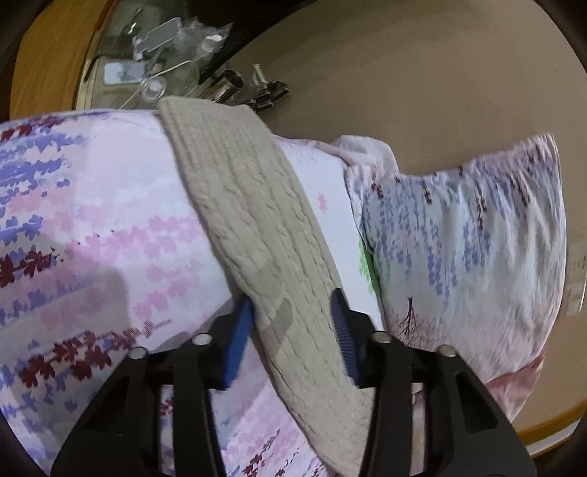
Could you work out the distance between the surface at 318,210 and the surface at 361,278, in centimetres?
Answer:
approximately 11.5 cm
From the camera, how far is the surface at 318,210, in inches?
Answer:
approximately 8.3 in
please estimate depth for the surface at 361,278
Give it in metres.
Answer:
approximately 0.269 m
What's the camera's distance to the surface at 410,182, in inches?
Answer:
approximately 11.1 in
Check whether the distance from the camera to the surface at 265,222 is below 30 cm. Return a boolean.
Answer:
true
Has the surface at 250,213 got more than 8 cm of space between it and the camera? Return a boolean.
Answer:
true
